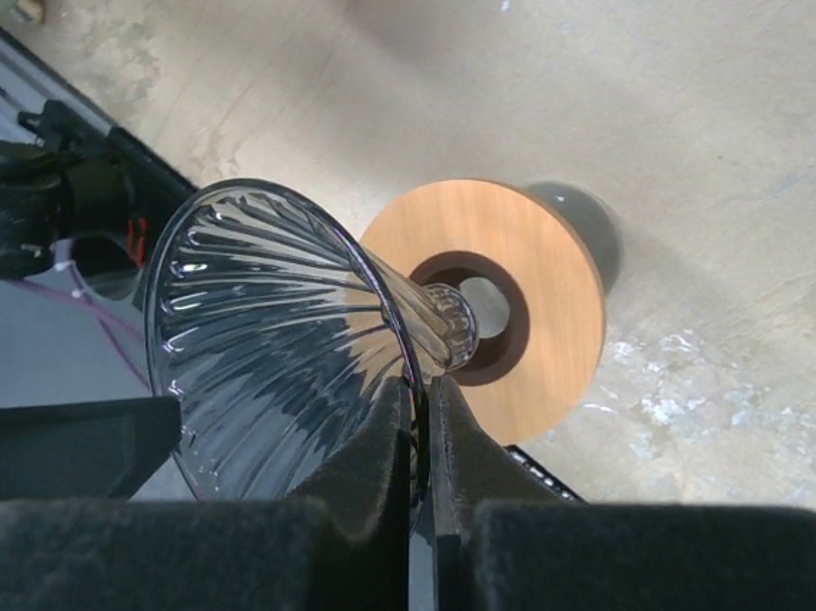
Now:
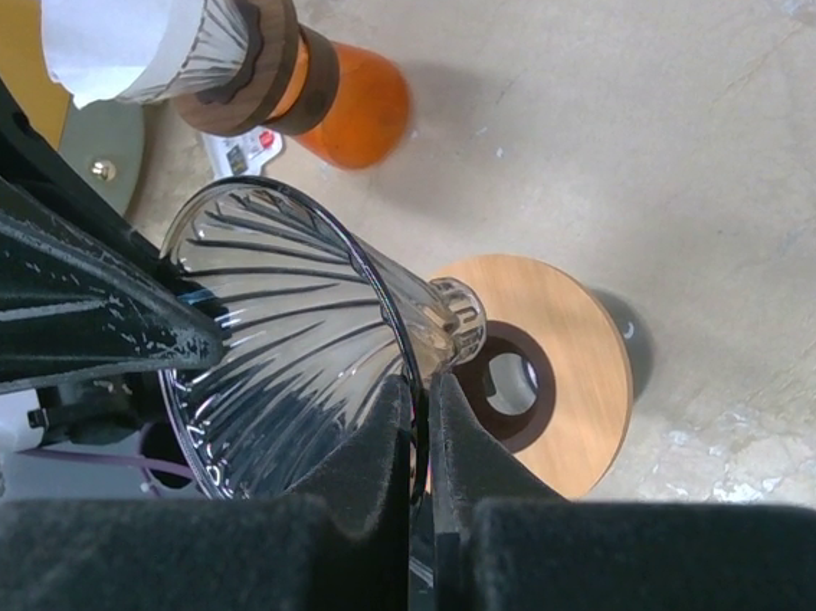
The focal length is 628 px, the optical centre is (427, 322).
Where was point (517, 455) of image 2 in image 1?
[478, 387]
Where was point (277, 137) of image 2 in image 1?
out of view
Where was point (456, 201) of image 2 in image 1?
[446, 54]
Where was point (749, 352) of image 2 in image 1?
[711, 285]
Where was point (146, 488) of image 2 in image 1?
[77, 294]
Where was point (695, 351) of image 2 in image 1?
[661, 272]
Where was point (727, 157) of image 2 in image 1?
[753, 76]
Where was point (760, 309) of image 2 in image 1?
[735, 246]
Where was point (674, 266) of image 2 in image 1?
[664, 183]
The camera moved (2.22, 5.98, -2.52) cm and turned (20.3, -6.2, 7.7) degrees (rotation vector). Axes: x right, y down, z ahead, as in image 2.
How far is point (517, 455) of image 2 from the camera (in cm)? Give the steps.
In image 1: (478, 387)
Lens distortion: small
Without the rotation = (478, 387) rotated by (-20.3, 6.2, -7.7) degrees = (583, 620)
Disparity in y = 620 - 455 = 165 px
Pixels from centre = 620 - 322 = 298 px
Depth = (focal length * move down - pixels from centre * move ahead) / disparity = (628 * 5.98 - 298 * (-2.52)) / 165 = (3755.44 - (-750.96)) / 165 = 4506.4 / 165 = 27.3 cm
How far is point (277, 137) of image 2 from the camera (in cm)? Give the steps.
In image 1: out of view, so can't triangulate
Depth by eye: about 52.6 cm
